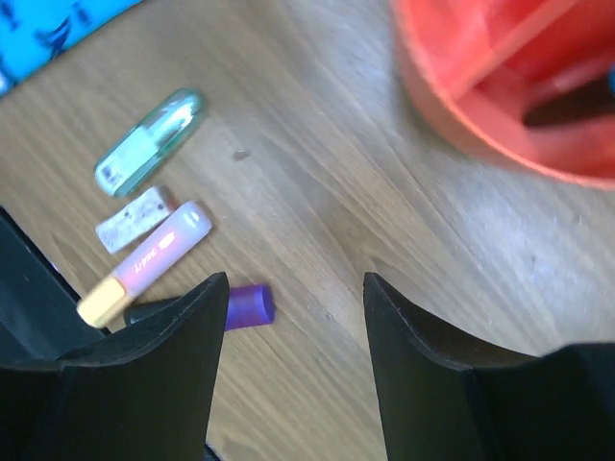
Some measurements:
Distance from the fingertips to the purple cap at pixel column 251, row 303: 9 centimetres.
